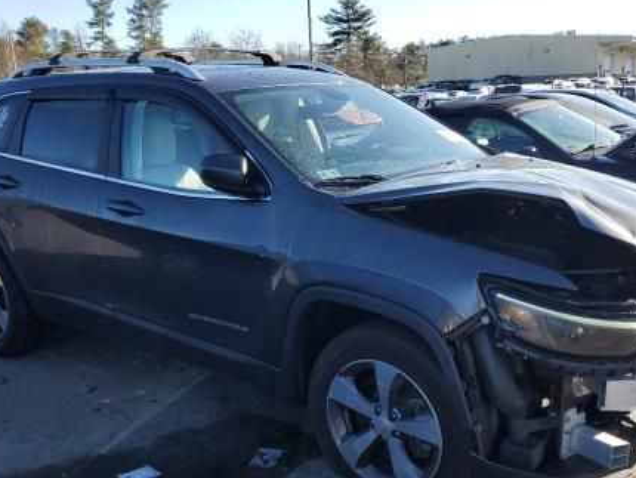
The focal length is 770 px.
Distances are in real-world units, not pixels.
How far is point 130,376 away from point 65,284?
752mm

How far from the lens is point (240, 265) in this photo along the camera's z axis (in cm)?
368

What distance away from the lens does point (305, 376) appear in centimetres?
363

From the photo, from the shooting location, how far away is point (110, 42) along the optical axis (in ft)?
264

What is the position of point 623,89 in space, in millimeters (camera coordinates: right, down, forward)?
(9180, -4486, 23141)

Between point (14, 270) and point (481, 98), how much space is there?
5.55 m

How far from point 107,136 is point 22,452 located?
1.78m

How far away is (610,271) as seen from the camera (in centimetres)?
293

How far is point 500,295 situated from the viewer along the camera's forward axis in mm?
2834

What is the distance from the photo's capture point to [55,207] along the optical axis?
468cm

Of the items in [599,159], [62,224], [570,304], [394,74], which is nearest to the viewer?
[570,304]

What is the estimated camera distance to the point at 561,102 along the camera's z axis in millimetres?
8754

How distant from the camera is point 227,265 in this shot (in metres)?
3.73

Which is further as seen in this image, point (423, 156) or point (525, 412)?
point (423, 156)

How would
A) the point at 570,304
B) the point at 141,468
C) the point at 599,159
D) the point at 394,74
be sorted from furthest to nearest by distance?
the point at 394,74
the point at 599,159
the point at 141,468
the point at 570,304

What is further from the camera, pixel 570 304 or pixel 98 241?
pixel 98 241

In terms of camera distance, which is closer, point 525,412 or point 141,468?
point 525,412

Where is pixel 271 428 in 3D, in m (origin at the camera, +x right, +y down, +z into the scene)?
(-0.26, 1.04, 4.22)

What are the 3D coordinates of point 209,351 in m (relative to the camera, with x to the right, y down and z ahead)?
(-0.56, 0.58, 3.95)

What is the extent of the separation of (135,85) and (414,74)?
3091 inches

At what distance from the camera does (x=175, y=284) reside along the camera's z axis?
4007mm

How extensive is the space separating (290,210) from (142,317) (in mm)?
1264

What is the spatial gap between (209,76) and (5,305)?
7.74 ft
